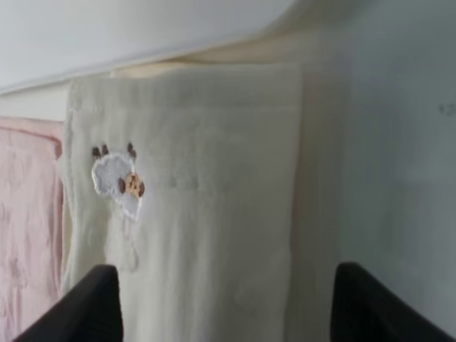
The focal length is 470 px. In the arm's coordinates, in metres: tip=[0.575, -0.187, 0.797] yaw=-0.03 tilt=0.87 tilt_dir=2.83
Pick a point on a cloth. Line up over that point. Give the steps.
Cloth: pixel (201, 255)
Going straight down, the gripper lands at: (358, 222)
Error right in the picture ≈ -0.039 m
Error up in the picture ≈ -0.014 m
Picture right, in the arm's axes = (cos(yaw), sin(yaw)) = (cos(-0.03), sin(-0.03)) = (1.000, -0.030)
Picture up, in the arm's axes = (-sin(yaw), cos(yaw)) = (0.030, 1.000)
Move = error right × picture right + error up × picture up = -0.039 × (1.000, -0.030) + (-0.014) × (0.030, 1.000) = (-0.039, -0.013) m
Target = tip + move = (0.575, -0.187) + (-0.039, -0.013) = (0.536, -0.200) m
Distance to move = √((-0.039)² + (-0.013)²) = 0.041 m
Lined up before the move (within 0.02 m)? 0.041 ≥ 0.02, so no
